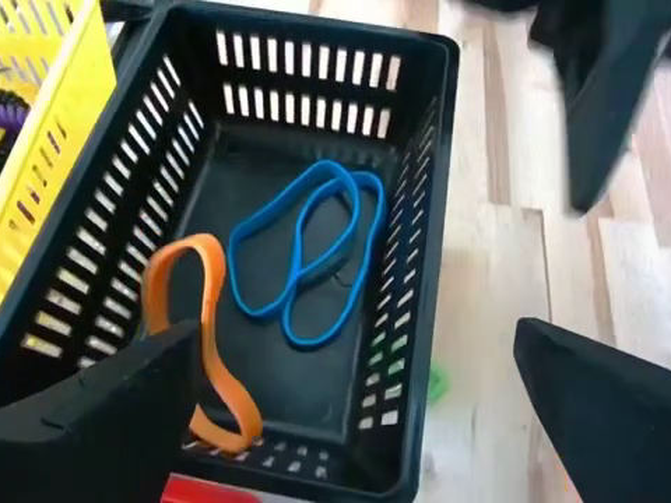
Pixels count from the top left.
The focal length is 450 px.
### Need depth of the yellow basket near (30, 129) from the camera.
5.5 inches from the camera.

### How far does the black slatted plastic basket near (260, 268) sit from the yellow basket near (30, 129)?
Somewhere around 3.7 inches.

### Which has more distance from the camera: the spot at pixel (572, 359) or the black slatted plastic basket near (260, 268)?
The more distant is the black slatted plastic basket near (260, 268).

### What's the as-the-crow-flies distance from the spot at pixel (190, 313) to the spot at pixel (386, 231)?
The distance is about 3.4 inches.

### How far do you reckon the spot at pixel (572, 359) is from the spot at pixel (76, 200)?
The distance is about 5.5 inches.

